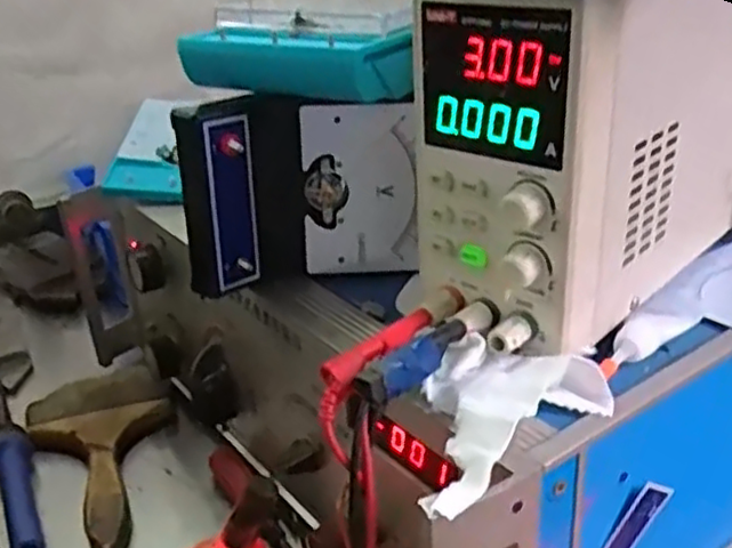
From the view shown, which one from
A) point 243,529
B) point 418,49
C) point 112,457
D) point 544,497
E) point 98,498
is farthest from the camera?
point 112,457

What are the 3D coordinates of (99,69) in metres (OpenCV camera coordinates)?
(-0.297, -0.229, 0.871)

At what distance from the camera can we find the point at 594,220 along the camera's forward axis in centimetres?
30.1

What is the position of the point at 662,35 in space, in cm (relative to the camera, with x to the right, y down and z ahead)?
(11.7, -9.4, 30.4)

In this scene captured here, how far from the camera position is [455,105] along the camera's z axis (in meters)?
0.31

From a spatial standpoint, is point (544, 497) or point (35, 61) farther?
point (35, 61)

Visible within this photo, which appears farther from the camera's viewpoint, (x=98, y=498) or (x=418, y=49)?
(x=98, y=498)

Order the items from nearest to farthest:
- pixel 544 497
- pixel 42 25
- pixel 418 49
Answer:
pixel 544 497 → pixel 418 49 → pixel 42 25

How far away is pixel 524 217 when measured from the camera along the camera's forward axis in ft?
0.96

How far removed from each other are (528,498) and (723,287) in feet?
0.60

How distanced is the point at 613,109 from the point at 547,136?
0.03 metres

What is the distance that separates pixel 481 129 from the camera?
1.008 ft

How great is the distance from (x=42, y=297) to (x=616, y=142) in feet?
2.02

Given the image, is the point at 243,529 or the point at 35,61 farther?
the point at 35,61

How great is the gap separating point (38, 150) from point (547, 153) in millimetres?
732

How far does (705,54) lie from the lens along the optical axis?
34.3 centimetres

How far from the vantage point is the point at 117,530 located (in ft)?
1.50

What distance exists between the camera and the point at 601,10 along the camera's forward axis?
0.26 metres

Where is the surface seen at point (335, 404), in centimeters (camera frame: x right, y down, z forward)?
(-1.2, 4.9, 29.2)

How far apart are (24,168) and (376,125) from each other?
0.62 metres

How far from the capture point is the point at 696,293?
384 mm

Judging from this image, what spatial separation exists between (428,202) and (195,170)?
119 mm

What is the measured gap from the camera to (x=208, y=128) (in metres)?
0.37
